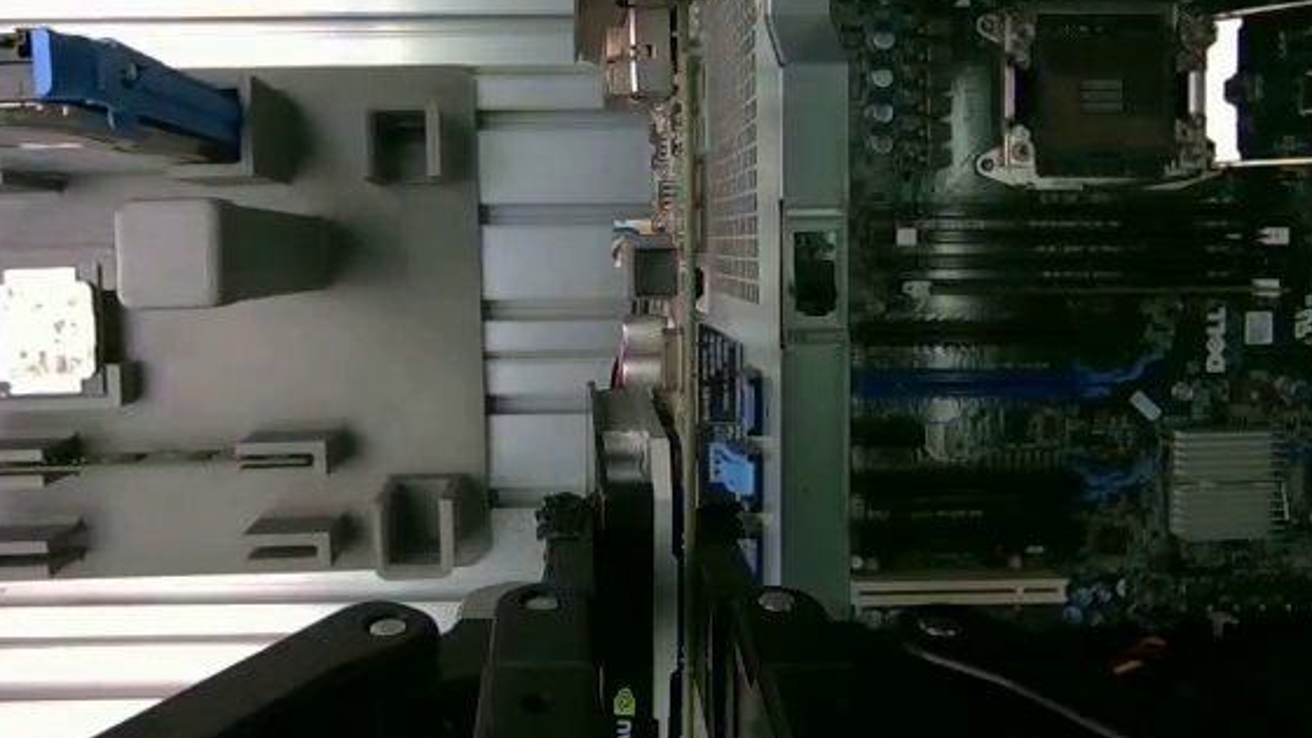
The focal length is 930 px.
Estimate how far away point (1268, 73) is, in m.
0.372
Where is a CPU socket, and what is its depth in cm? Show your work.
Position in the image: (1099, 97)
Opposite edges: (1001, 96), (1203, 96)
Span in pixels = 1203 − 1001 = 202 px
True span ≈ 8.2 cm
Distance from the camera = focal length × true span / span in pixels = 930 × 8.2 / 202 = 37.8 cm
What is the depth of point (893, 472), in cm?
37.2
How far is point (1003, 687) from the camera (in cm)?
9.1
